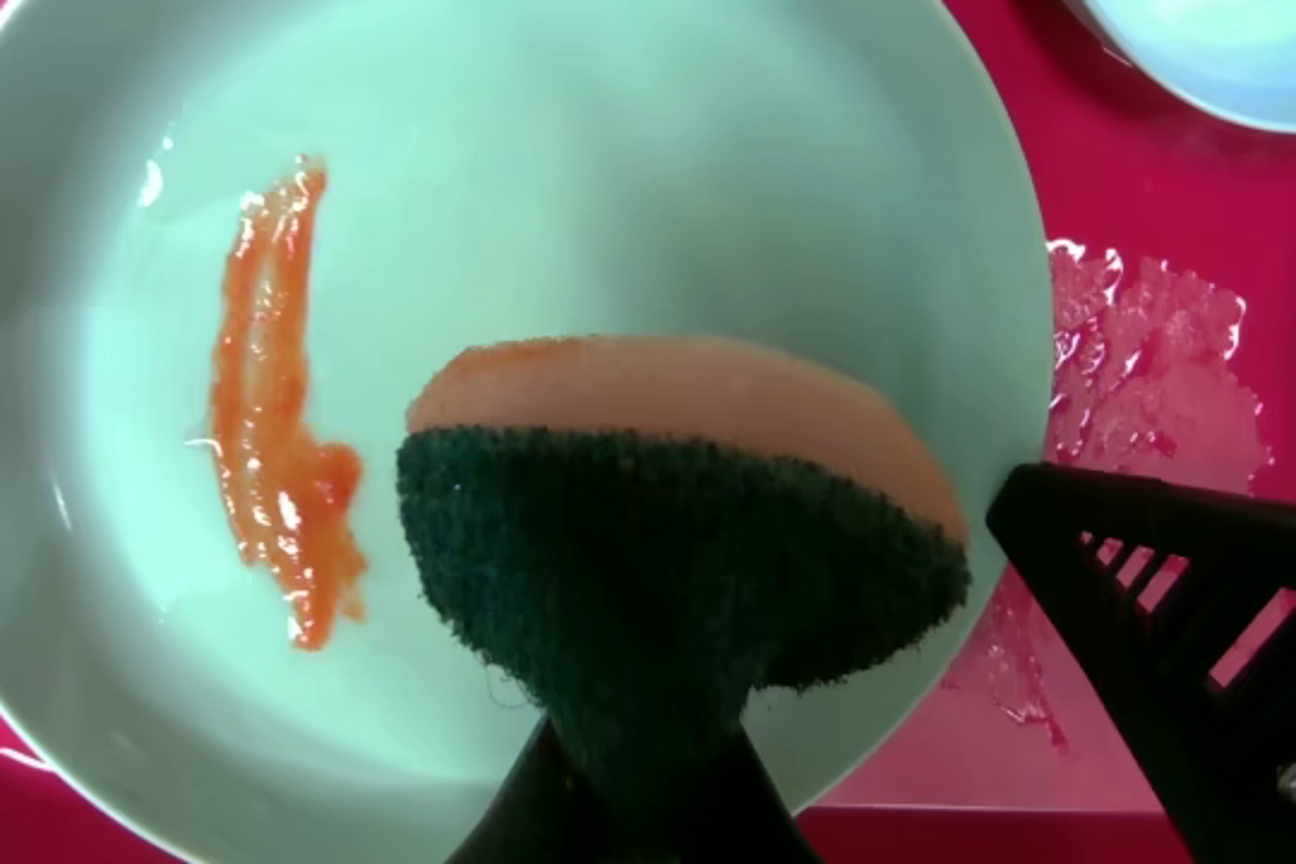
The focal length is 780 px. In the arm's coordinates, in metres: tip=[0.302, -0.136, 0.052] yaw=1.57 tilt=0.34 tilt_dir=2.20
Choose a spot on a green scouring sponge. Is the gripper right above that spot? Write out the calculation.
Green scouring sponge: pixel (668, 572)
Going straight down, the gripper lands at: (553, 529)
Error right in the picture: about -0.003 m
Error up in the picture: about 0.027 m, after correcting for the viewing angle (in raw pixels, the point is below the landing spot)
Picture right, in the arm's axes = (cos(yaw), sin(yaw)) = (cos(1.57), sin(1.57)) = (0.001, 1.000)
Picture up, in the arm's axes = (-sin(yaw), cos(yaw)) = (-1.000, 0.001)
Move = error right * picture right + error up * picture up = -0.003 * (0.001, 1.000) + 0.027 * (-1.000, 0.001) = (-0.027, -0.003) m
Goal = tip + move = (0.302, -0.136) + (-0.027, -0.003) = (0.275, -0.139) m
Distance to move = sqrt((-0.027)^2 + (-0.003)^2) = 0.027 m
Lined up (within 0.02 m)? 0.027 >= 0.02, so no
